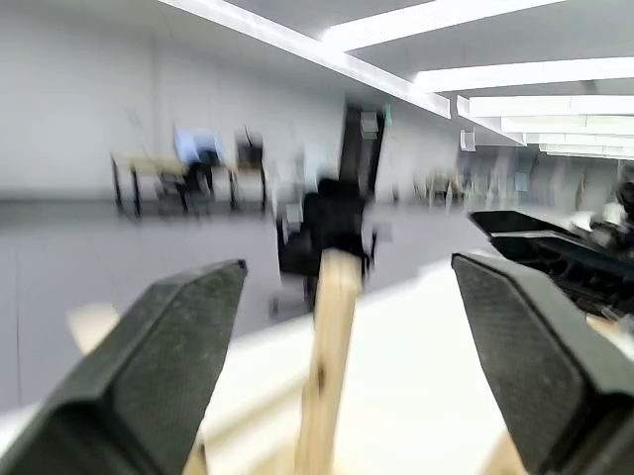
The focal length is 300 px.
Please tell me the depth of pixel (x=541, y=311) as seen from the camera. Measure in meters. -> 0.061 m.
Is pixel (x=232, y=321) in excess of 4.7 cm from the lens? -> Yes.
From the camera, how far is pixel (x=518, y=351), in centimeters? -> 6.5 cm.
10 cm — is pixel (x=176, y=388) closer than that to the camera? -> Yes.
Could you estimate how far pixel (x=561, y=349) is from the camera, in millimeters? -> 54 mm.
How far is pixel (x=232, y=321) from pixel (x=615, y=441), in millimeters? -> 88 mm.
